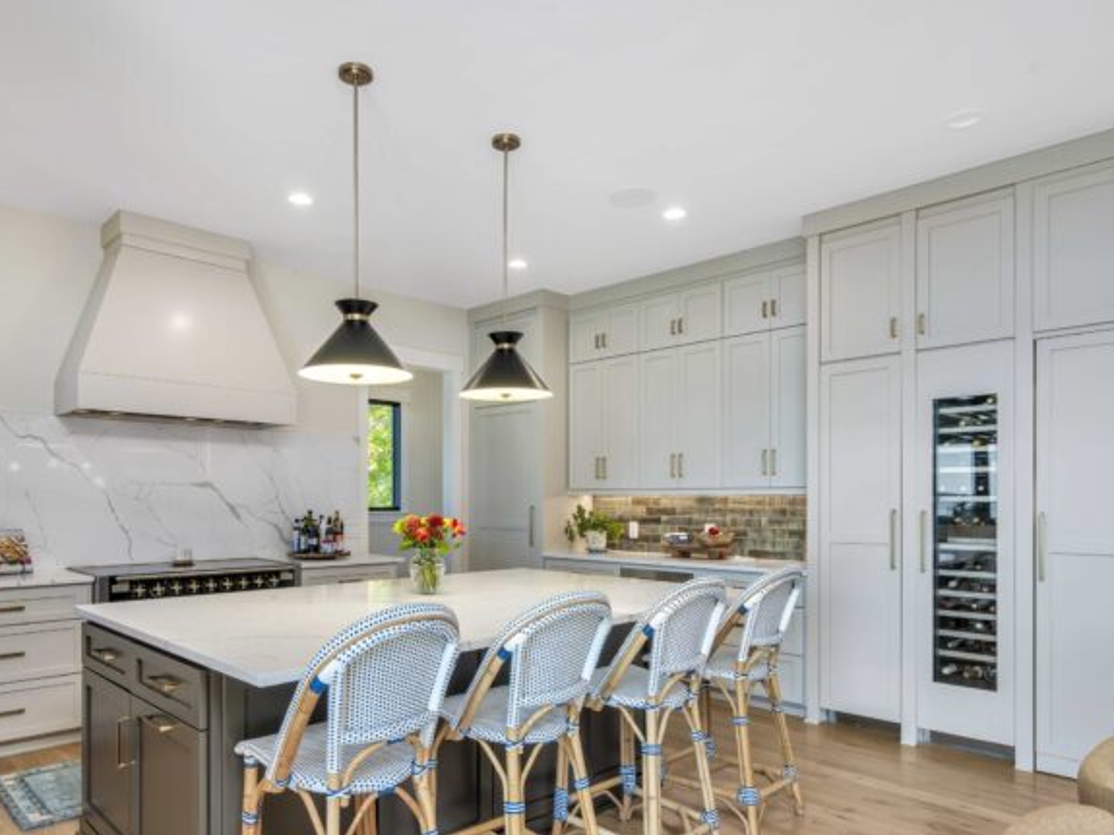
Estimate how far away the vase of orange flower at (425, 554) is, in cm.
317.2
